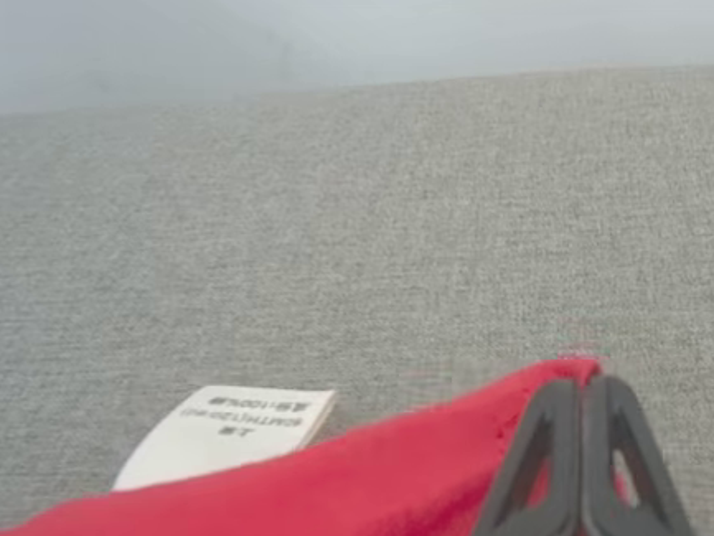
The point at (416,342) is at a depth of 19.6 centimetres.
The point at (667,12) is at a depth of 41.9 centimetres.
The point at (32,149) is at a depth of 31.4 centimetres.
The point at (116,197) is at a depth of 27.8 centimetres.
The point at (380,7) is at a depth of 45.4 centimetres.
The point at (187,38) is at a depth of 49.0 centimetres.
